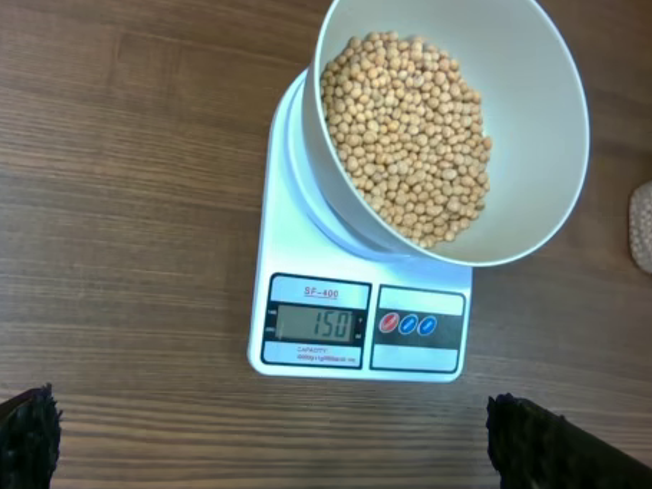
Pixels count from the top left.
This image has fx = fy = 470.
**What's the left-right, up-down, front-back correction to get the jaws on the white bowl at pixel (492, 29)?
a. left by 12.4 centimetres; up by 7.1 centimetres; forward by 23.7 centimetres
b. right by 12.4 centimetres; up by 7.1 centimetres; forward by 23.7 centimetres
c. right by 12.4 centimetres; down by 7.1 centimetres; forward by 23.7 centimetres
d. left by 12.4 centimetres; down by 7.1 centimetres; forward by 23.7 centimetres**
b.

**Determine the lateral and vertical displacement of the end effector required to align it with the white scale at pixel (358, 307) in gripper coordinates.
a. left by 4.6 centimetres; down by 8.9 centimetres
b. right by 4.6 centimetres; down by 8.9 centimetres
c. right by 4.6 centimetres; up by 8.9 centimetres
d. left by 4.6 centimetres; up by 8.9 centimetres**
b.

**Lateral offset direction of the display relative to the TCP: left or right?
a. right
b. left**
a.

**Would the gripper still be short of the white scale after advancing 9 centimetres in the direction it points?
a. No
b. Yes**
b.

